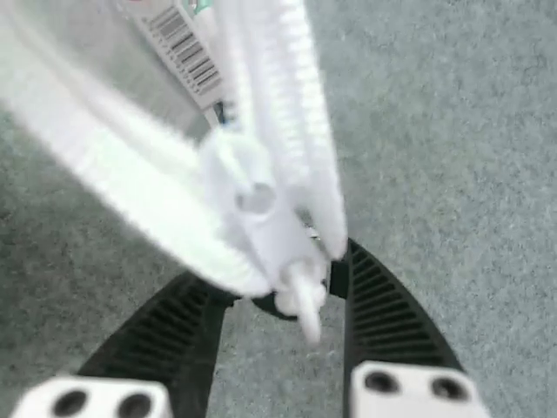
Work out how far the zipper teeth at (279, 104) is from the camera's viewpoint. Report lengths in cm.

9.7 cm

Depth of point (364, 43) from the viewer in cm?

27.0 cm

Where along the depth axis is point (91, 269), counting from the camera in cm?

21.4 cm

